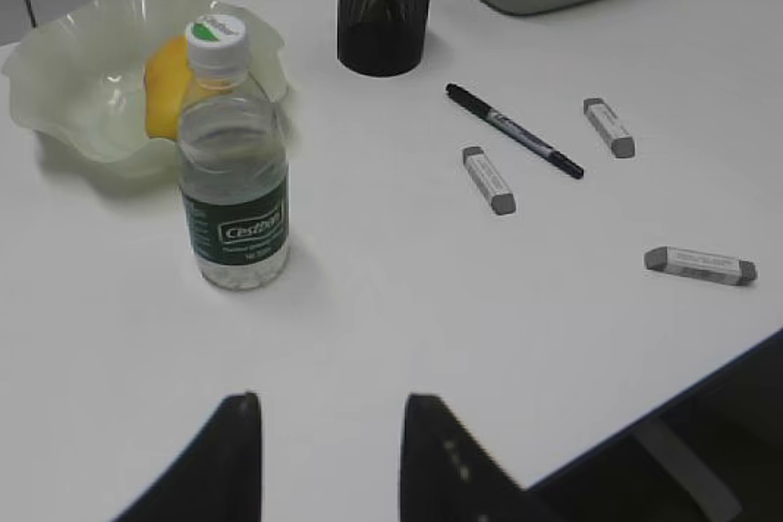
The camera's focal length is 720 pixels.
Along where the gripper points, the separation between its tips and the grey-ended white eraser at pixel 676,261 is 33cm.
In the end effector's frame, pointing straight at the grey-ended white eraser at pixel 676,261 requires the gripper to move down.
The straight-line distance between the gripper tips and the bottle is 28cm.
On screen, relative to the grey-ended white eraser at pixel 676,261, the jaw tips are lower.
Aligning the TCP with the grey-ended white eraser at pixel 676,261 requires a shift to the right.
